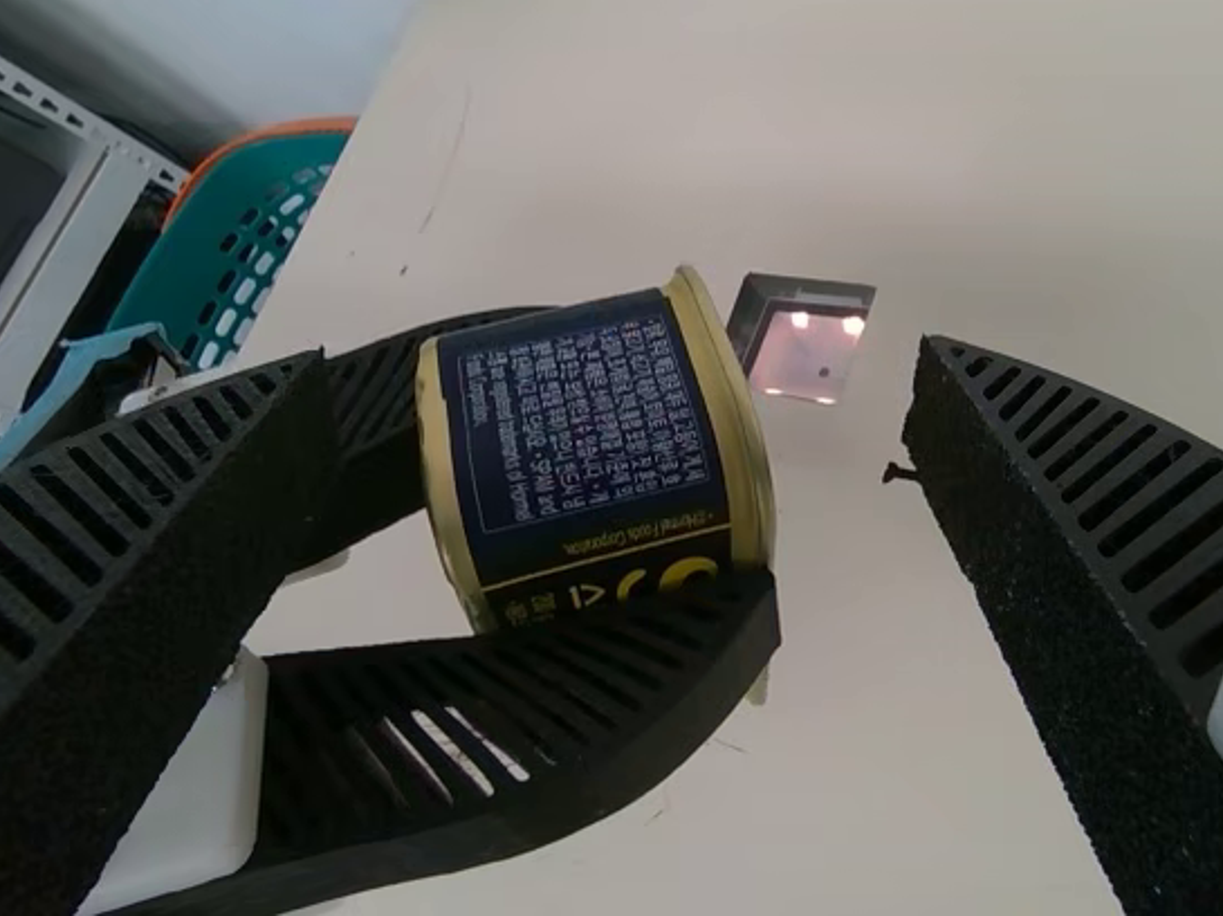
Q1. I'm curious how wide the can is. Measure in centimeters.
A1. 5 cm.

Q2. What distance separates the can from the camera, in centimeters?
A2. 13 cm.

